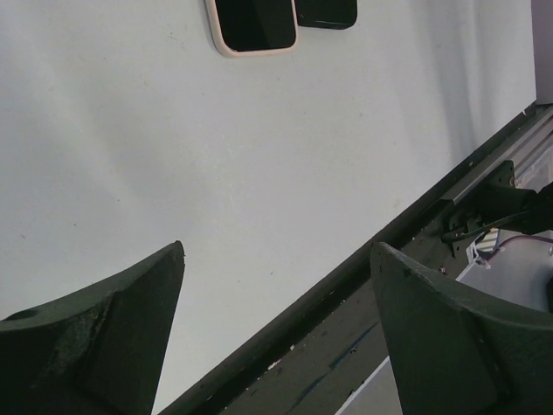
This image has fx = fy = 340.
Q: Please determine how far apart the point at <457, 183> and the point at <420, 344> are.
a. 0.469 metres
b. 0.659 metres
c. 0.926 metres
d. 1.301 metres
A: a
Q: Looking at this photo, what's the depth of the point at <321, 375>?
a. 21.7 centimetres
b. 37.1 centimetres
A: b
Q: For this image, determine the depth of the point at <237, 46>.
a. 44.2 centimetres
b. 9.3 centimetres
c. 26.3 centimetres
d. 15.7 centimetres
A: c
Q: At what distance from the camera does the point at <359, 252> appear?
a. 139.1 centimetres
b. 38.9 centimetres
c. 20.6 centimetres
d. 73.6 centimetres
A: b
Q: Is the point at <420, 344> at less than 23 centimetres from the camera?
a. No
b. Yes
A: b
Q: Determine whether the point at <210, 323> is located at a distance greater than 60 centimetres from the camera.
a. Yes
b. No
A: b
